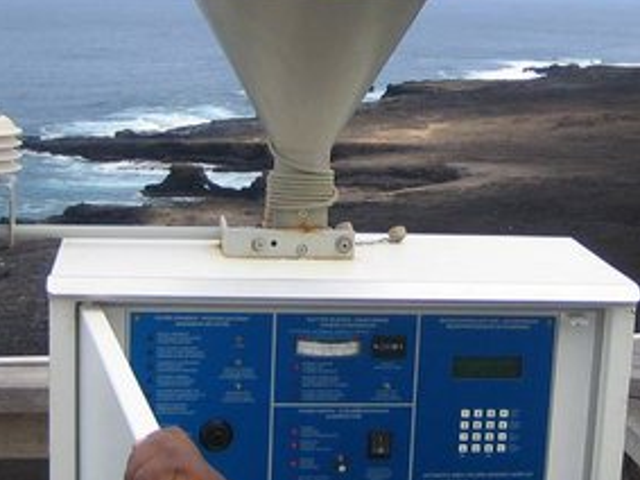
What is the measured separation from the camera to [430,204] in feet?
86.4

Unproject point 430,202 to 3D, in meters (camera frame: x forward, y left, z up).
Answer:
(26.63, -2.00, 0.68)

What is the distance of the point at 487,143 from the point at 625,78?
1018 inches

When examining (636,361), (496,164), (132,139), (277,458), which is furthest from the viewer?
(132,139)

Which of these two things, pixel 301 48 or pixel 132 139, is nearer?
pixel 301 48

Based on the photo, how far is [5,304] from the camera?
745 inches

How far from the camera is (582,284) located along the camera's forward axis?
9.91ft

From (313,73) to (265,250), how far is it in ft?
1.28

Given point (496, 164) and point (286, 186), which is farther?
point (496, 164)

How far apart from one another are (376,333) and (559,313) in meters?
0.38

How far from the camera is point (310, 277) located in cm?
298

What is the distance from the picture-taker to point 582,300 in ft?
9.71

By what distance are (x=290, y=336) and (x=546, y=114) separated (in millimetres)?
41965

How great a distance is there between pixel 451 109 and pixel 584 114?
172 inches

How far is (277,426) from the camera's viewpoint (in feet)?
9.77

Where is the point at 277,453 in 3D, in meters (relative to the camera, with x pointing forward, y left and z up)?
(2.99, 0.09, -0.43)

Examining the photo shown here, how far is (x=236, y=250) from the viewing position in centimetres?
317

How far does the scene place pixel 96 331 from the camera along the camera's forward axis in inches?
102

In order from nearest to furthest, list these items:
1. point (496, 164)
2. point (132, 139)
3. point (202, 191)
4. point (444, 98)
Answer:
point (202, 191), point (496, 164), point (132, 139), point (444, 98)

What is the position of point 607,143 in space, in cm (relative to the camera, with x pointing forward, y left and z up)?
(3672, -721, 242)

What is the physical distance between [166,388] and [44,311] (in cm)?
1552

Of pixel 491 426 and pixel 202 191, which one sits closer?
pixel 491 426

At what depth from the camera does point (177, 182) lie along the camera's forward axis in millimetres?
27992
